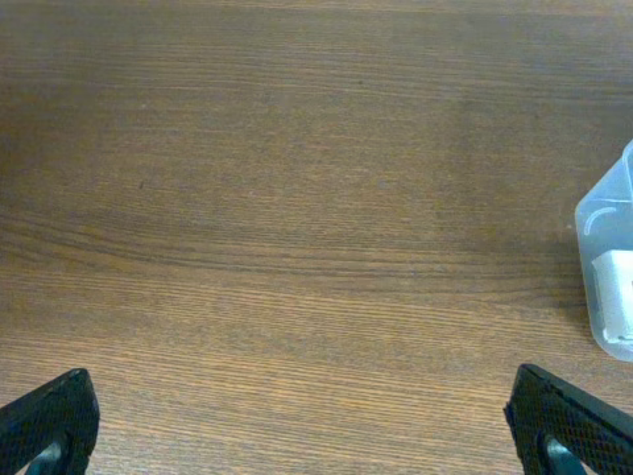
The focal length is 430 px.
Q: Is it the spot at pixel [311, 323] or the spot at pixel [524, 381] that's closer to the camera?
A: spot at pixel [524, 381]
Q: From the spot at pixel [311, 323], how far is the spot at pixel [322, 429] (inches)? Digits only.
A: 2.6
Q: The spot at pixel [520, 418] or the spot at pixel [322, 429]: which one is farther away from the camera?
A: spot at pixel [322, 429]
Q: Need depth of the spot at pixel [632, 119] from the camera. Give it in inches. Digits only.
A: 13.7
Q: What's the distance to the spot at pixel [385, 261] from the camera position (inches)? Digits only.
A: 12.0
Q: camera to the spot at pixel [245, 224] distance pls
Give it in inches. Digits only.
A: 12.7
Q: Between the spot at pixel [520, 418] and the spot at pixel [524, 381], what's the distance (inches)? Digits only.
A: 0.3
